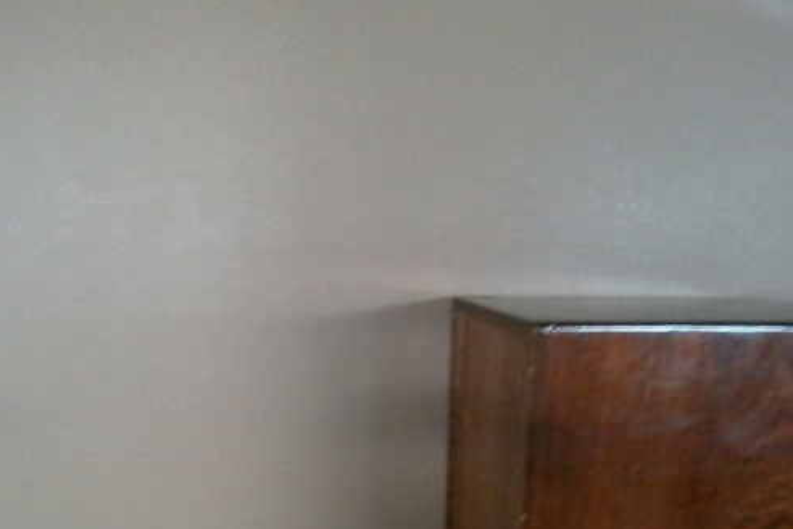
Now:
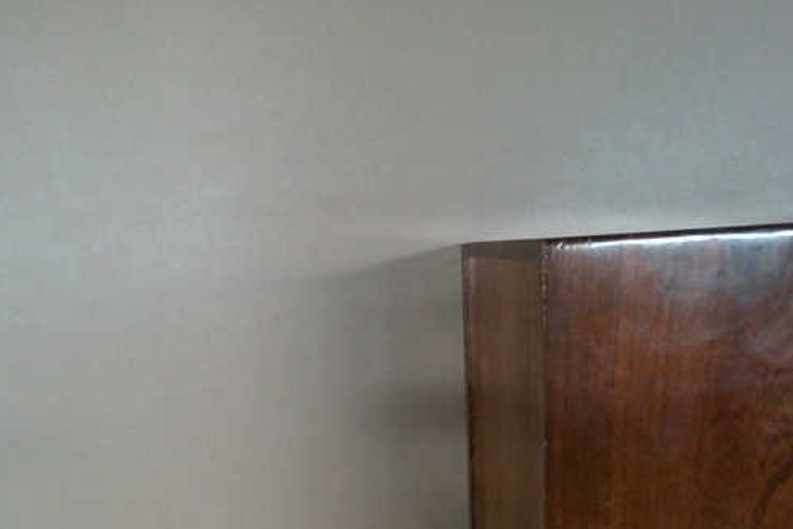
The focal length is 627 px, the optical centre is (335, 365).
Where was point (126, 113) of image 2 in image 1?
[130, 147]
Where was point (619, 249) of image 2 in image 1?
[605, 336]
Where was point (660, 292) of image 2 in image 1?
[641, 380]
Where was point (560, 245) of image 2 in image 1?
[548, 329]
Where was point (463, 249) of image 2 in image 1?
[454, 303]
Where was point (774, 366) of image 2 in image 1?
[744, 456]
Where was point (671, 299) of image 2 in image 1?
[651, 387]
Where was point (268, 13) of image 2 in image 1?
[277, 59]
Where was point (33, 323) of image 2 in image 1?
[23, 347]
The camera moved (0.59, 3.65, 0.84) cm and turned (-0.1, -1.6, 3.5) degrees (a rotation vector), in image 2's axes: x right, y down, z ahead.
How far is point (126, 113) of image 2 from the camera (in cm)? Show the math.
Same point in image 1: (130, 147)
Lens distortion: small
Without the rotation = (130, 147) rotated by (0.1, 1.6, -3.5) degrees = (136, 160)
Parallax in y = 160 - 113 = 47 px
Pixels from centre = 160 - 365 = -205 px
Depth = (focal length * move down - pixels from centre * move ahead) / parallax = (627 * 3.65 - (-205) * 0.84) / 47 = (2288.55 - (-172.2)) / 47 = 2460.75 / 47 = 52.4 cm
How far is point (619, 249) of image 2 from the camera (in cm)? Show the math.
Same point in image 1: (605, 336)
Lens distortion: small
Without the rotation = (605, 336) rotated by (0.1, 1.6, -3.5) degrees = (624, 317)
Parallax in y = 317 - 249 = 68 px
Pixels from centre = 317 - 365 = -48 px
Depth = (focal length * move down - pixels from centre * move ahead) / parallax = (627 * 3.65 - (-48) * 0.84) / 68 = (2288.55 - (-40.32)) / 68 = 2328.87 / 68 = 34.2 cm
